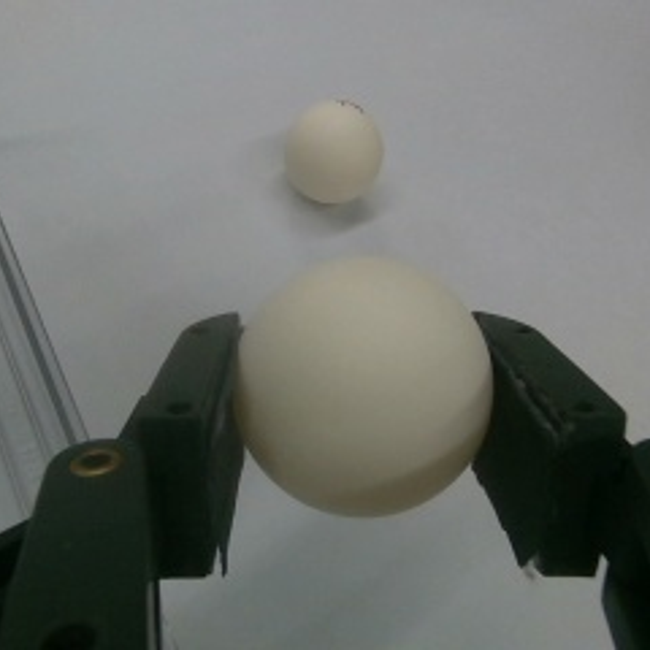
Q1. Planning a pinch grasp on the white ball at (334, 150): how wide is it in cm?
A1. 3.7 centimeters

